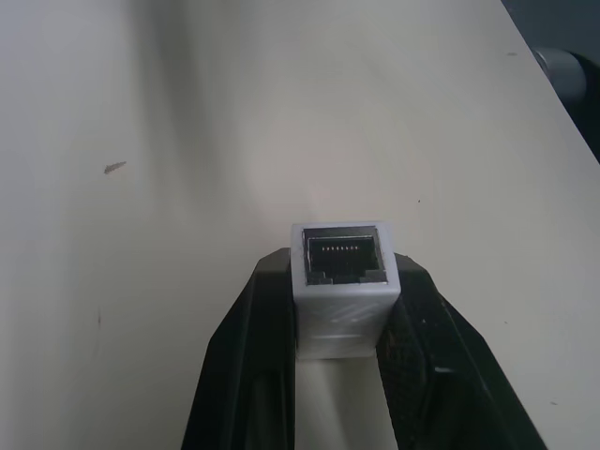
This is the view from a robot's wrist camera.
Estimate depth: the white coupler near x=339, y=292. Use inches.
2.7 in.

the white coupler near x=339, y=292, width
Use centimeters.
2.1 cm.

